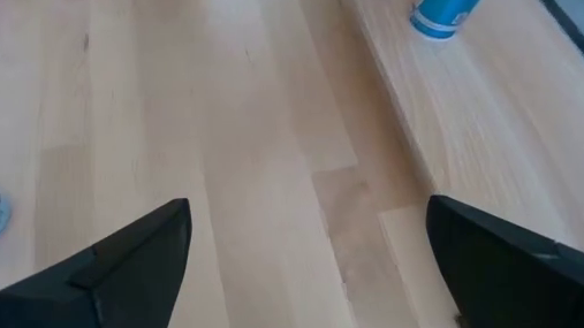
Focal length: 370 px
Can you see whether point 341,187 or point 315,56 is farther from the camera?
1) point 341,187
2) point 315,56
2) point 315,56
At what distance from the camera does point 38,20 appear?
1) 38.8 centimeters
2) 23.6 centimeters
1) 38.8 centimeters
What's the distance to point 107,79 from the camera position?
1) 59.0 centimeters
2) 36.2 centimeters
2) 36.2 centimeters
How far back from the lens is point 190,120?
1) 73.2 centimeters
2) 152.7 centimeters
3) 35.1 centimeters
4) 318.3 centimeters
3) 35.1 centimeters
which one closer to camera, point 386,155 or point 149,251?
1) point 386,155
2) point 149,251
2) point 149,251
